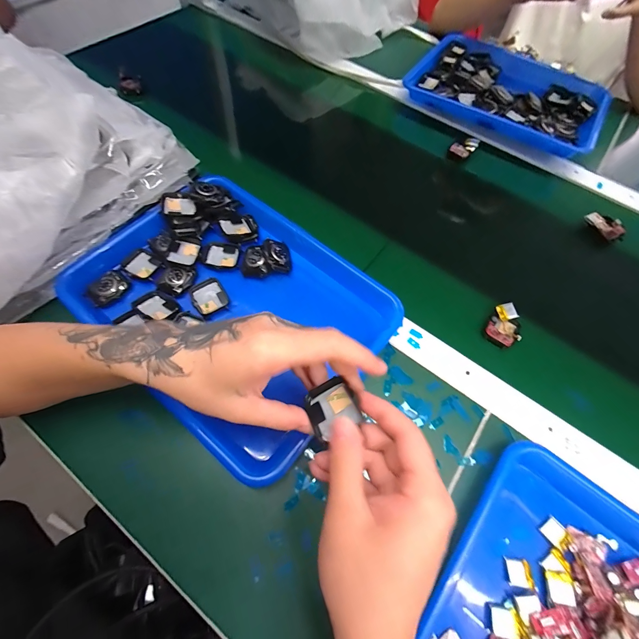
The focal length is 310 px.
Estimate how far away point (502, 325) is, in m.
0.372
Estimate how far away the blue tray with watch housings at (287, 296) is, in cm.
36.0
